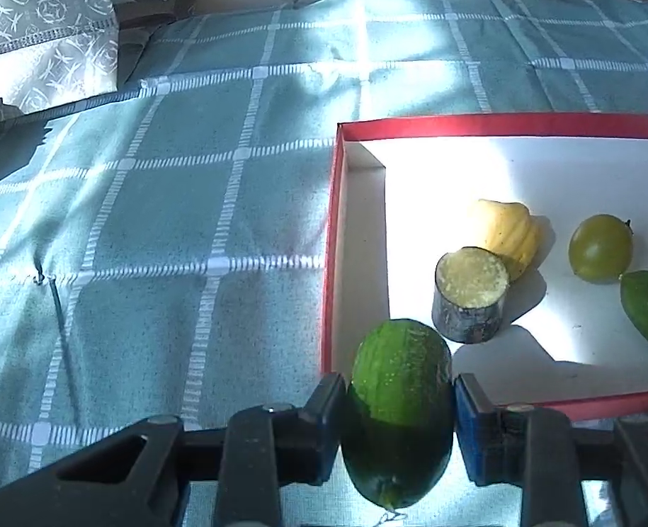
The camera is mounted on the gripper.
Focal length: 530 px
Input: Point <254, 307> — depth?
Options: 178 mm | 274 mm
Output: 274 mm
Input: is point <599, 326> further away than 100 mm from cam
Options: Yes | No
Output: Yes
Input: how far away is point <275, 156> from the camera in this shot
Options: 355 mm | 134 mm | 82 mm | 218 mm
Output: 355 mm
Input: Estimate the distance that separates point <580, 132> and point <599, 326>.
Options: 211 mm | 138 mm | 322 mm | 492 mm
Output: 138 mm
Input: I'd like to know which is nearer the camera: point <580, 132> or point <221, 27>.
Options: point <221, 27> | point <580, 132>
Output: point <580, 132>
Input: Which has the lower depth value, point <558, 386> or point <317, 49>?
Options: point <558, 386> | point <317, 49>
Output: point <558, 386>
Input: Tell me the distance between point <275, 156> and point <254, 307>.
Options: 77 mm | 125 mm
Output: 125 mm
